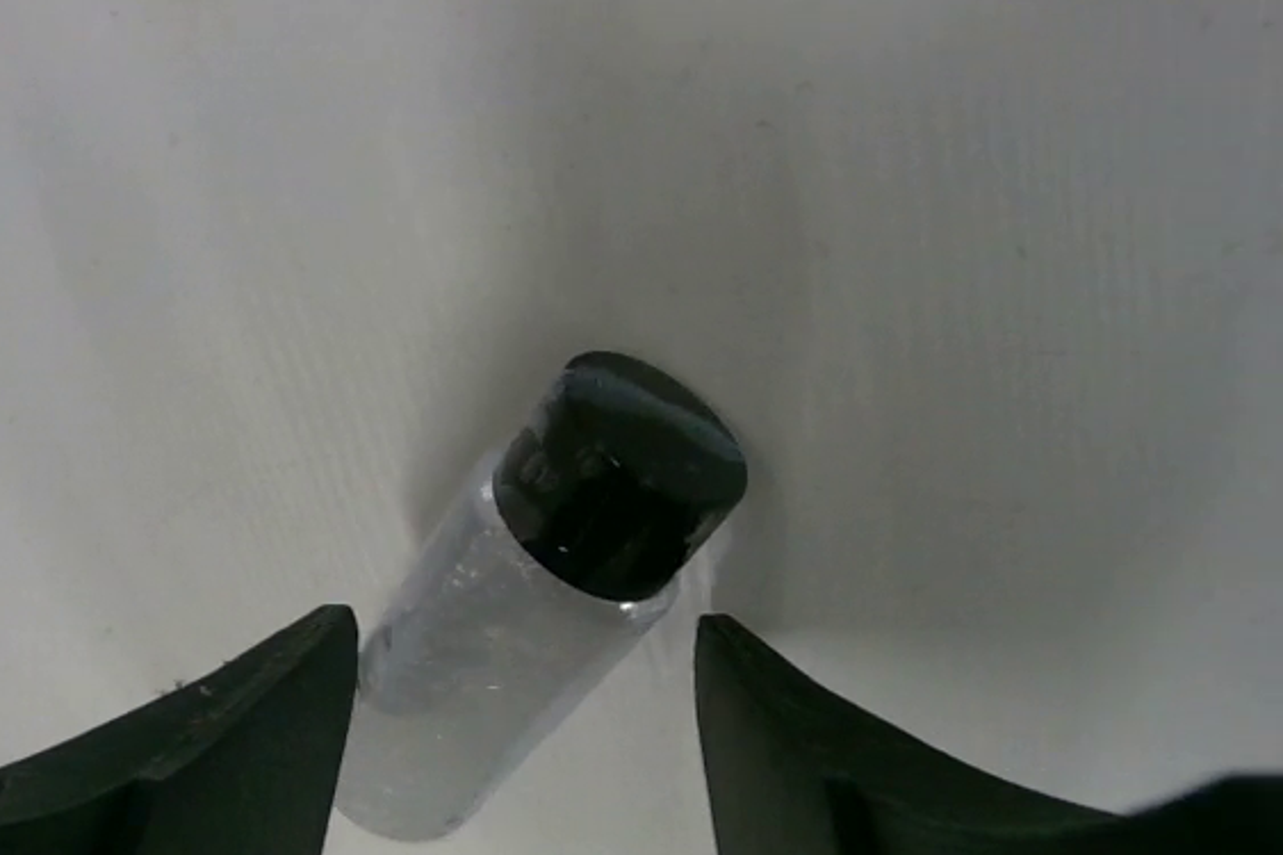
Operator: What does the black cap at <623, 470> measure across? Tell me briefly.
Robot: About 2.7 cm, judging by the image.
